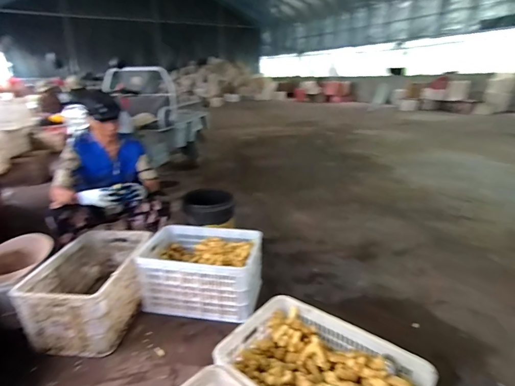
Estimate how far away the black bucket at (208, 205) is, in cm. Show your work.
Endpoints: (181, 206), (235, 206)
True size ≈ 30.3 cm
Size in the image = 235 - 181 = 54 px
Focal length ≈ 320 px
Distance = focal length * true size / size in the image = 320 * 30.3 / 54 = 179.6 cm
